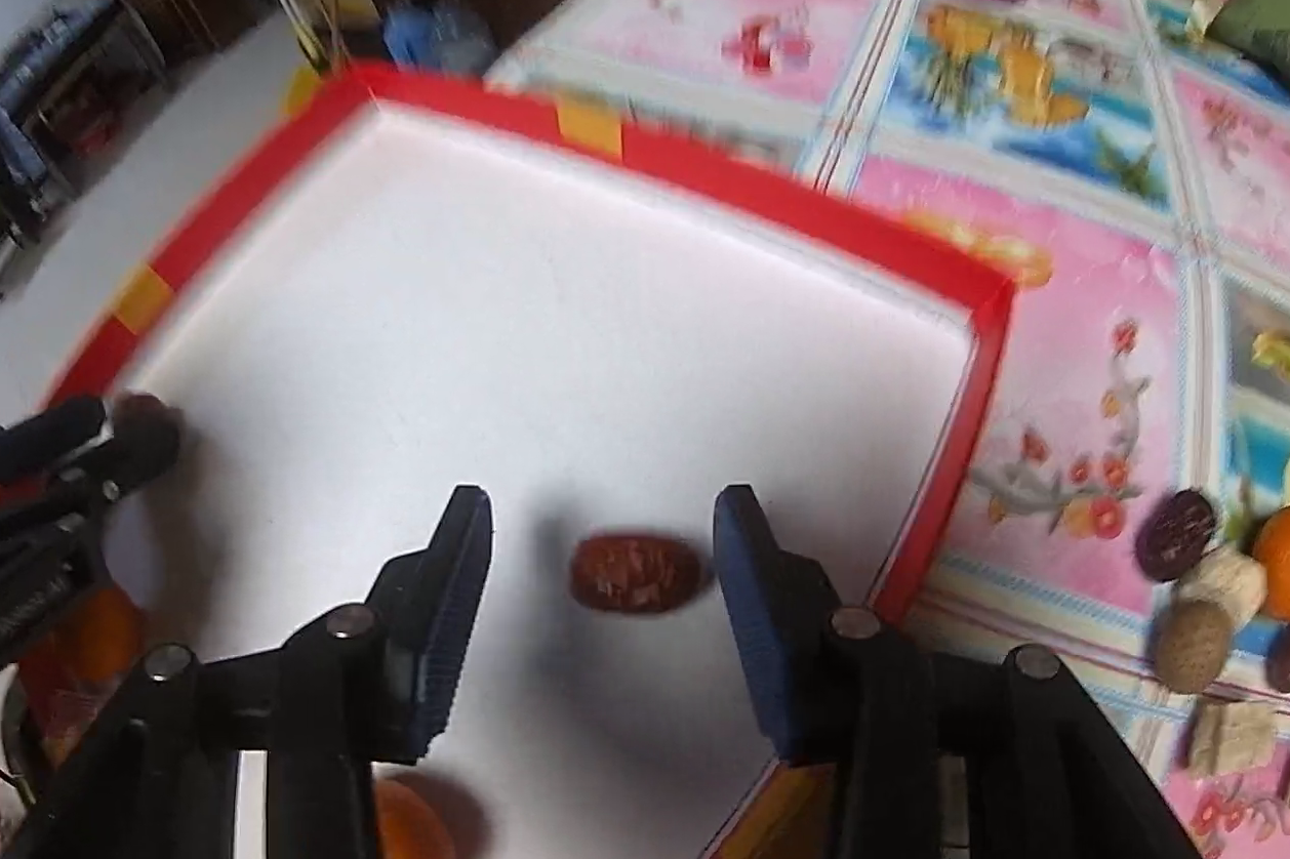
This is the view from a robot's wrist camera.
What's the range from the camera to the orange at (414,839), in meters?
The estimated depth of the orange at (414,839) from the camera is 0.092m.
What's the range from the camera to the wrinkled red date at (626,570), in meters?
The estimated depth of the wrinkled red date at (626,570) from the camera is 0.129m.
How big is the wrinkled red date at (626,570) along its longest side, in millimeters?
Based on the photo, the length of the wrinkled red date at (626,570) is estimated at 29mm.
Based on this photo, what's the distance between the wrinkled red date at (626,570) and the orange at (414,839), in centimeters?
Taking depth into account, the wrinkled red date at (626,570) and the orange at (414,839) are 7.5cm apart.
